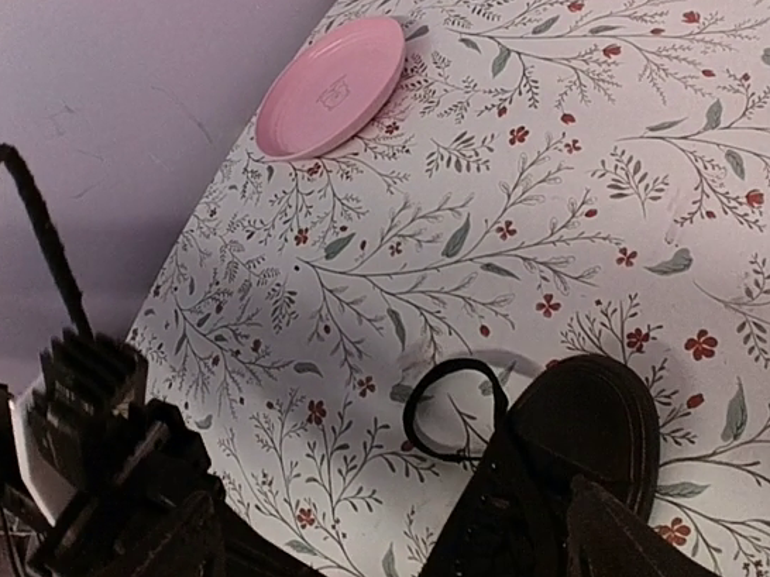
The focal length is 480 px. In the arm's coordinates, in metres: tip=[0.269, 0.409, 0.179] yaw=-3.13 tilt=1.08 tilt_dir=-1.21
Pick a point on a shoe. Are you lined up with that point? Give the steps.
Shoe: at (585, 421)
Where the gripper would land if lowered vertically: (552, 511)
Error right in the picture: about 0.019 m
Error up in the picture: about 0.038 m
Picture right, in the arm's axes = (cos(yaw), sin(yaw)) = (cos(-3.13), sin(-3.13)) = (-1.000, -0.012)
Picture up, in the arm's axes = (-sin(yaw), cos(yaw)) = (0.012, -1.000)
Move = error right * picture right + error up * picture up = 0.019 * (-1.000, -0.012) + 0.038 * (0.012, -1.000) = (-0.019, -0.038) m
Goal = tip + move = (0.269, 0.409) + (-0.019, -0.038) = (0.250, 0.371) m
Distance to move = sqrt((-0.019)^2 + (-0.038)^2) = 0.042 m
Lined up (within 0.02 m)? 0.042 >= 0.02, so no
